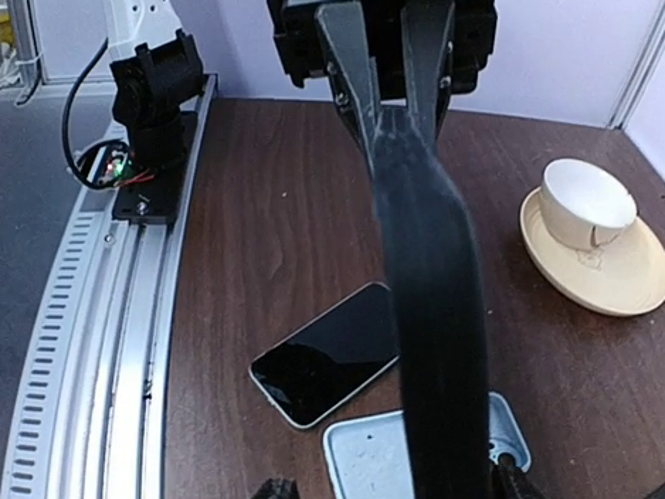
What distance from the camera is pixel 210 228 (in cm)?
47.0

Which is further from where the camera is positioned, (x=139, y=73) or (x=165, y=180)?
(x=165, y=180)

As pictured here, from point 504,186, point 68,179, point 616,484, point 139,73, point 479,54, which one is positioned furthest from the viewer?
point 504,186

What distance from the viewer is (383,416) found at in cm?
34.8

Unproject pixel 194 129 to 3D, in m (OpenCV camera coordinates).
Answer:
(-0.173, -0.147, 0.572)

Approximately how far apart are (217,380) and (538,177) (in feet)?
1.553

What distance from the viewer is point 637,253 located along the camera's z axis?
489 mm

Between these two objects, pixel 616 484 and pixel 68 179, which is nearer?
pixel 616 484

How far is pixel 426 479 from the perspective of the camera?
0.066 meters

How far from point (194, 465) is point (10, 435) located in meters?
0.153

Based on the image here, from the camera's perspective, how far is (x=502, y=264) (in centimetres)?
47.7

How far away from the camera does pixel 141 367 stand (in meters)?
0.360

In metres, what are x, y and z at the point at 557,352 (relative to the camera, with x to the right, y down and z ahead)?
(0.208, 0.098, 0.407)

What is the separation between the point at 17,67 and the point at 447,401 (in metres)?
0.821

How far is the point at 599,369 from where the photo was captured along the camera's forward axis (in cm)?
39.6

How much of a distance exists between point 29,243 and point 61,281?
71 mm

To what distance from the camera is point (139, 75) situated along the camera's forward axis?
401mm

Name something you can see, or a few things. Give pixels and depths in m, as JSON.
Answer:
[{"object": "cased phone", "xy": [437, 369], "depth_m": 0.058}]
